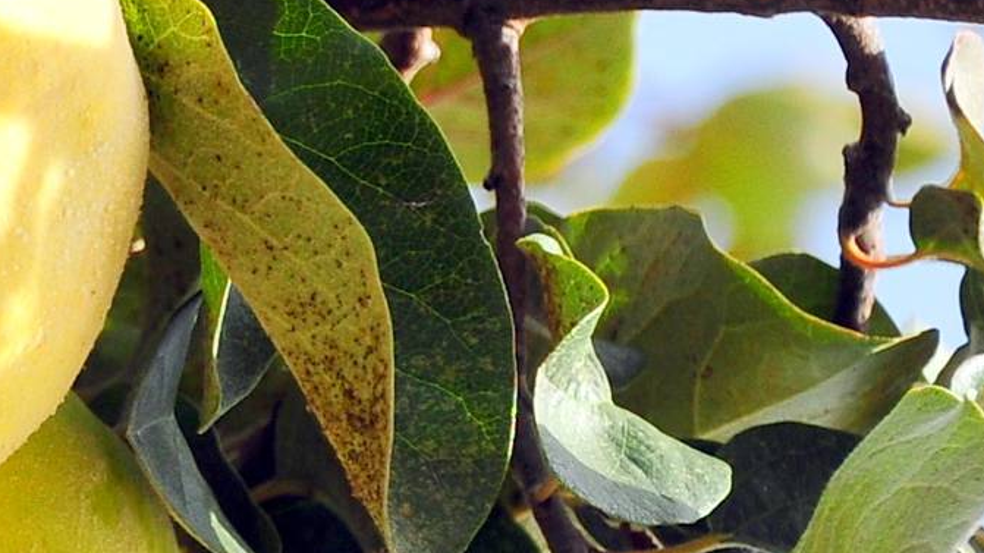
1. At what distance from the camera does the twig near column 864, row 166 appear? (in centimeters) Round it. Just the number.
53
